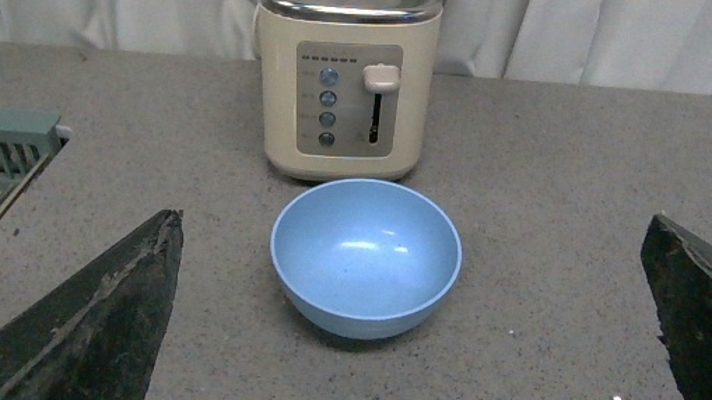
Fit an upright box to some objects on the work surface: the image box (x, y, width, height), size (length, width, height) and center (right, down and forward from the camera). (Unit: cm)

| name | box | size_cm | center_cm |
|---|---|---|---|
| blue bowl | [270, 179, 192, 161] | [13.3, 13.1, 5.9] | [0.7, 4.9, 41.6] |

